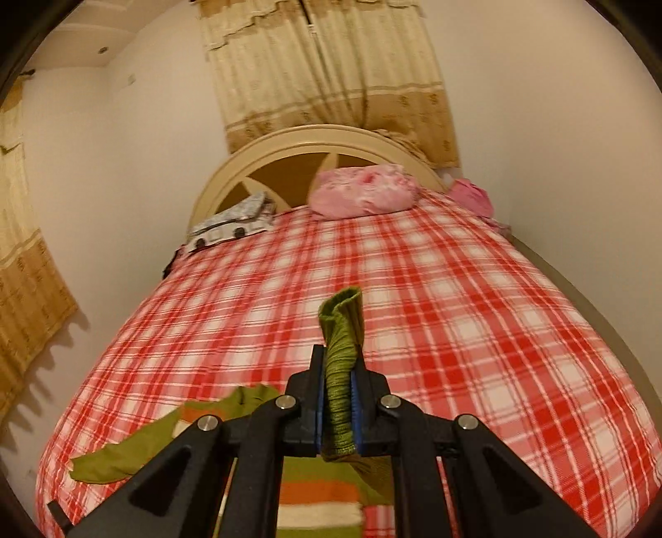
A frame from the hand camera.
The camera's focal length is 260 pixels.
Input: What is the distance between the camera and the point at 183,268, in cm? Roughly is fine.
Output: 122 centimeters
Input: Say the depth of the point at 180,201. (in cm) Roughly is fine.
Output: 161 centimeters
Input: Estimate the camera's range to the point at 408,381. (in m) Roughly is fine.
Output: 0.41 meters
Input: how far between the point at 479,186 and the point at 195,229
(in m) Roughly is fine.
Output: 1.93 meters
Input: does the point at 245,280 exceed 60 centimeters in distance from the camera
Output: Yes
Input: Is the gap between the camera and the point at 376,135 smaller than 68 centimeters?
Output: No
